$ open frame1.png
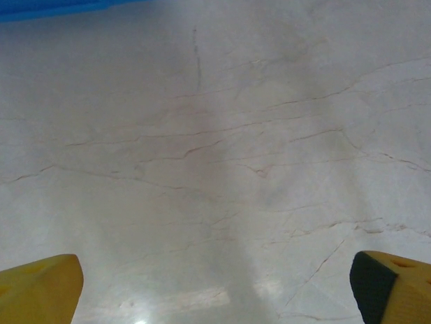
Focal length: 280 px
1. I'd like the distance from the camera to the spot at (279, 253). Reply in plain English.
Roughly 19 cm.
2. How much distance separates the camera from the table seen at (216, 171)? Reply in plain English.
19 cm or so.
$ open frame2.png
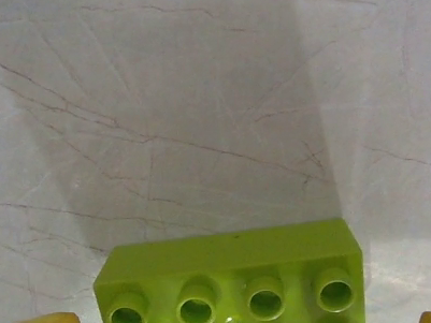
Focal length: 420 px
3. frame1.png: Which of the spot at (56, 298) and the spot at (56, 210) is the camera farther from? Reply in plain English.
Probably the spot at (56, 210).
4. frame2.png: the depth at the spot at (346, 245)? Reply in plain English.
It's 10 cm away.
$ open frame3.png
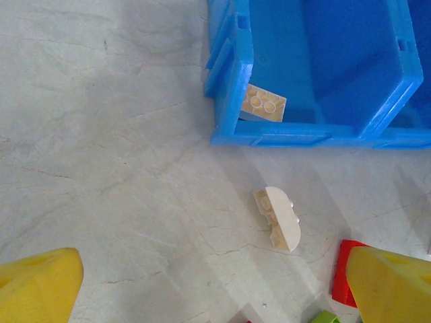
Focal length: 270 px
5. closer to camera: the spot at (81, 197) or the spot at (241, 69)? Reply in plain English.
Closer: the spot at (241, 69)
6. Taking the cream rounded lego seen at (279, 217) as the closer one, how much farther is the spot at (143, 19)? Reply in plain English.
Close to 4 cm.
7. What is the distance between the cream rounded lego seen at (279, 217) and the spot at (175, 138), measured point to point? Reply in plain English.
It comes to 13 cm.
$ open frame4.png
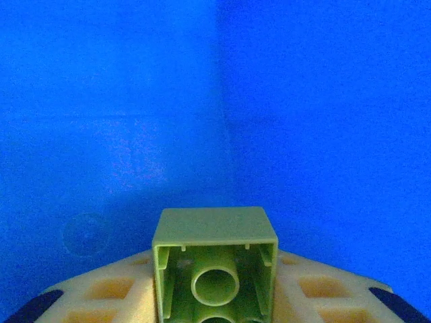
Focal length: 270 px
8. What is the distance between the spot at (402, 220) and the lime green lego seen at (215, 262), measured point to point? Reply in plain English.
Estimated: 5 cm.
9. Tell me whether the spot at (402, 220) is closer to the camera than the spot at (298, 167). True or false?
True.
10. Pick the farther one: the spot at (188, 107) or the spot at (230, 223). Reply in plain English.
The spot at (188, 107).
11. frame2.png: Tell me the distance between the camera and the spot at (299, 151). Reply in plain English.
11 cm.
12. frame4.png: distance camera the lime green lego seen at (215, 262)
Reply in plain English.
Somewhere near 8 cm.
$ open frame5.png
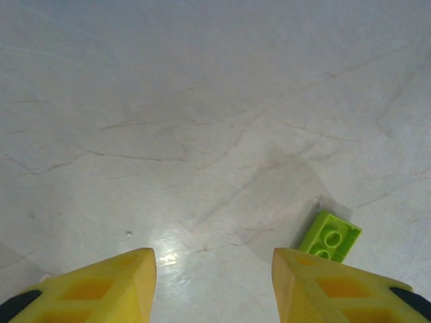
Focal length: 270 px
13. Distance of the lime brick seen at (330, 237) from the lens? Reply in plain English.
I'd estimate 19 cm.
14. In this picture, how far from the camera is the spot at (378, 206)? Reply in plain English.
Roughly 20 cm from the viewpoint.
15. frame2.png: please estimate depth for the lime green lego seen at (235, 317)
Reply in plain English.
Depth: 10 cm.
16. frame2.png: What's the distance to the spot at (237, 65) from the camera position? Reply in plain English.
It's 10 cm away.
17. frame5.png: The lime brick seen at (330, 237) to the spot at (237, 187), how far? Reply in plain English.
It's about 8 cm.
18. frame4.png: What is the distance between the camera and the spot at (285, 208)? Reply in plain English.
About 10 cm from the camera.
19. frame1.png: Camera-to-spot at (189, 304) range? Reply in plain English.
About 19 cm.
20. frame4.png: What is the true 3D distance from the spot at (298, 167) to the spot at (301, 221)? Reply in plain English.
I'd say 2 cm.
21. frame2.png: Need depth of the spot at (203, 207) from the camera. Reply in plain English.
Around 11 cm.
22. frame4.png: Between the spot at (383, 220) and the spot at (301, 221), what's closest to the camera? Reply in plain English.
It looks like the spot at (383, 220) is nearer.
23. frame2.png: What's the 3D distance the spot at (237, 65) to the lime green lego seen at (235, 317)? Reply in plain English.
Best guess: 6 cm.
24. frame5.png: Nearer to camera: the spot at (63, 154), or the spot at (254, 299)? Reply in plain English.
Closer: the spot at (63, 154)
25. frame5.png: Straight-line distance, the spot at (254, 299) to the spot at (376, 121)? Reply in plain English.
It comes to 16 cm.
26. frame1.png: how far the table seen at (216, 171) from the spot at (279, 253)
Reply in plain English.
It's about 7 cm.
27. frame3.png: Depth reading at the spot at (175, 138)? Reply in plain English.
Its depth is about 27 cm.
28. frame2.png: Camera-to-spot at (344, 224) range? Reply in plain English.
11 cm.
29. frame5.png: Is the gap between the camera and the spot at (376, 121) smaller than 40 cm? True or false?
True.
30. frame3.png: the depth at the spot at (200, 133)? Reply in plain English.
Somewhere near 28 cm.
